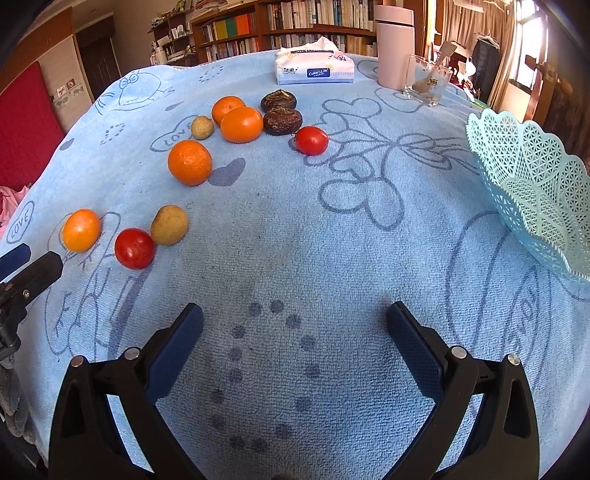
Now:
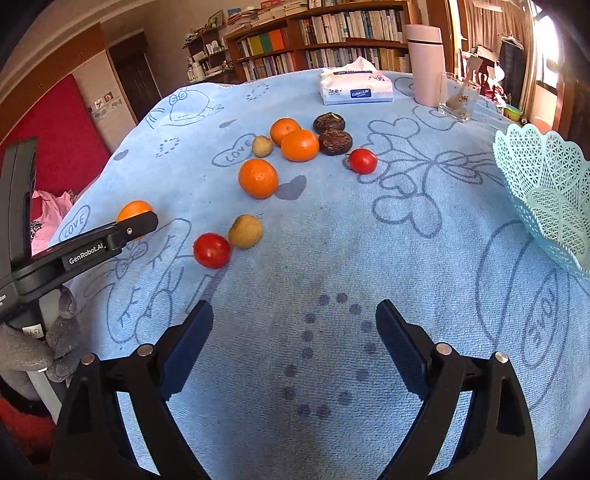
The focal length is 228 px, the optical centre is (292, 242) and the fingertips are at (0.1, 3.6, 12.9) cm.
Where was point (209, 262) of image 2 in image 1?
[130, 262]
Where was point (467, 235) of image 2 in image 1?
[435, 227]
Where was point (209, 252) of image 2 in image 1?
[130, 250]
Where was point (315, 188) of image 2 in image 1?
[254, 172]
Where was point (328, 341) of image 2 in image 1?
[260, 362]
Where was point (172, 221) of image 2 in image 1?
[104, 216]
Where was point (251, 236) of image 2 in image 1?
[174, 230]
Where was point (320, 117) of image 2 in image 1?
[269, 95]
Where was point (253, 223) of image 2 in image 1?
[176, 215]
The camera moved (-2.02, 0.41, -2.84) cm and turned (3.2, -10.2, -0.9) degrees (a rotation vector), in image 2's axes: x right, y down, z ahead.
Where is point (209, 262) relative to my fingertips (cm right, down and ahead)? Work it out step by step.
Match in image 1: (130, 262)
Lens distortion: too large to triangulate
Estimated depth ≈ 16.4 cm
Right of the camera ≈ -6.3 cm
Down from the camera ≈ 1.6 cm
From the fingertips = (right, down, depth) - fingertips = (-6.3, 1.6, 16.4) - (0.1, 3.6, 12.9) = (-6.4, -2.0, 3.5) cm
Between the fingers? no
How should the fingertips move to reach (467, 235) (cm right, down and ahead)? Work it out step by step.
Match in image 1: (435, 227)
Lens distortion: too large to triangulate
Estimated depth ≈ 14.4 cm
Right of the camera ≈ 14.2 cm
Down from the camera ≈ -0.5 cm
From the fingertips = (right, down, depth) - fingertips = (14.2, -0.5, 14.4) - (0.1, 3.6, 12.9) = (14.1, -4.1, 1.5) cm
Between the fingers? no
